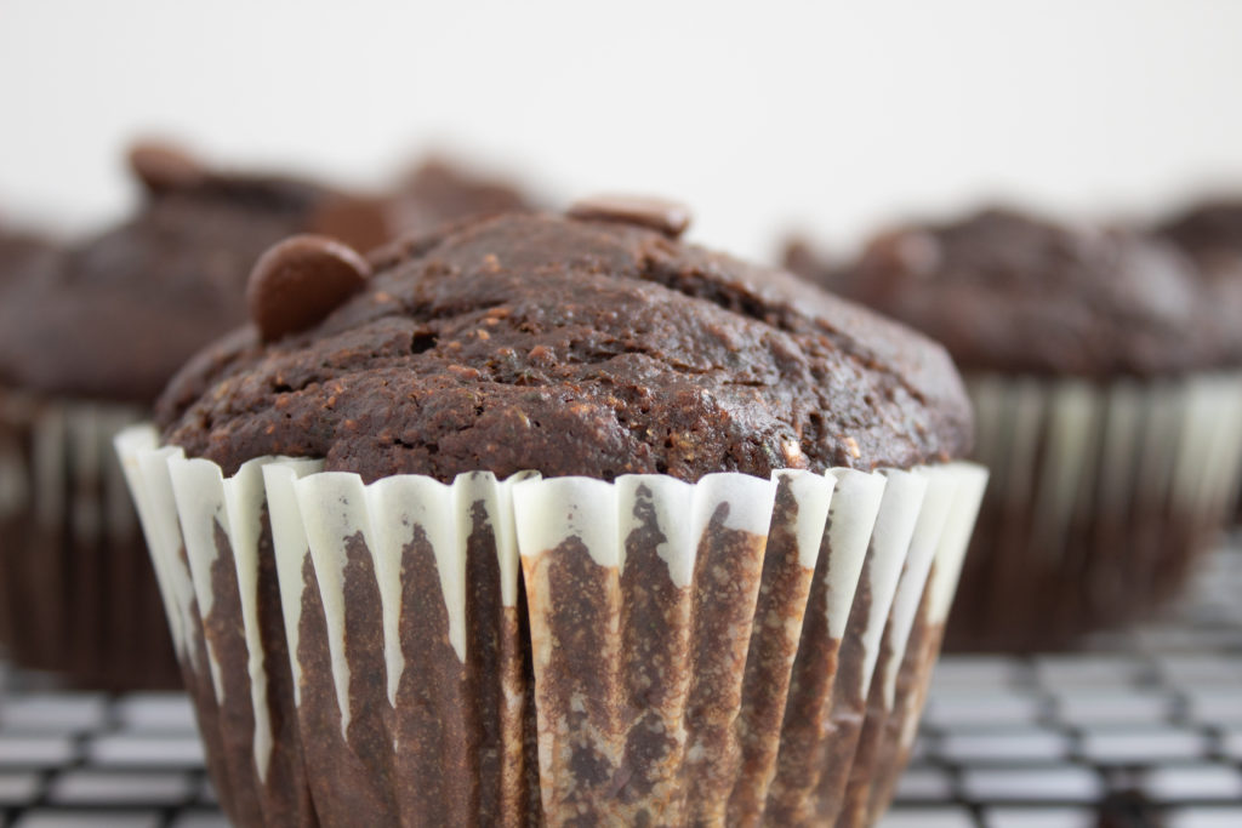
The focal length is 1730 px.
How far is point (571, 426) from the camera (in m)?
0.12
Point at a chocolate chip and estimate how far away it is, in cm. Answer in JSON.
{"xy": [634, 212], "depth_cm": 14.5}
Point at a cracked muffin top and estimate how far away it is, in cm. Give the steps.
Position in the image: (560, 363)
Opposite edges: (200, 357), (951, 369)
Span in the image = sqrt((951 - 200)^2 + (369 - 357)^2) = 751 px
Physical span ≈ 5.8 cm
Depth = focal length * physical span / span in the image = 1730 * 5.8 / 751 = 13.4 cm
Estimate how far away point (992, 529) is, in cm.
21.0
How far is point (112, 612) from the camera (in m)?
0.19
